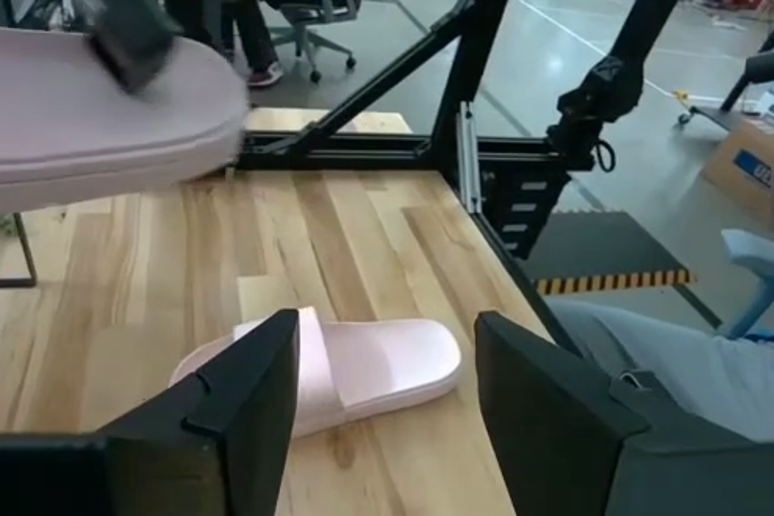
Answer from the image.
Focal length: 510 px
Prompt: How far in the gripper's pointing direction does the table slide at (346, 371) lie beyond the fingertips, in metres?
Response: 0.262 meters

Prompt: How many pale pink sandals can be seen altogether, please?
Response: There are two pale pink sandals in view.

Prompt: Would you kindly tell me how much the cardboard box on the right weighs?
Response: I'm sorry, but I can't tell the box's weight from a photo.

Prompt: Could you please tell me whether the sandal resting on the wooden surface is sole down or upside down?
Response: It is resting sole down, with its strap facing up.

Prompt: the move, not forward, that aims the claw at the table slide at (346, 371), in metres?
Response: Left: 0.013 meters, then down: 0.182 meters

